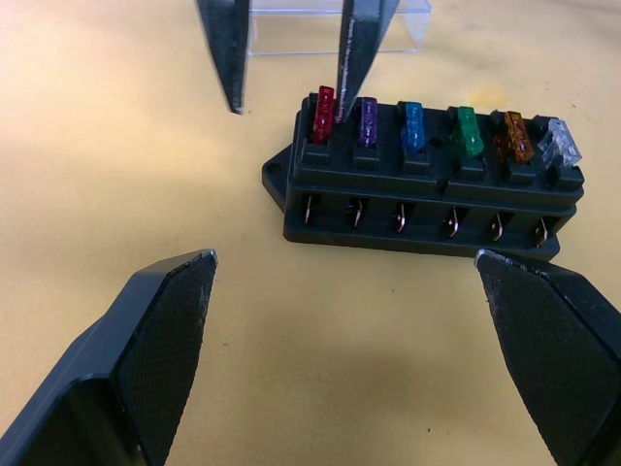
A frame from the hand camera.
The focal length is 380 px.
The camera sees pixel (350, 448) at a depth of 11 cm.
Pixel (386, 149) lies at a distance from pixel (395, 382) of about 8 cm.
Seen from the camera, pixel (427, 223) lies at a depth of 14 cm.
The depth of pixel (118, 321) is 6 cm.
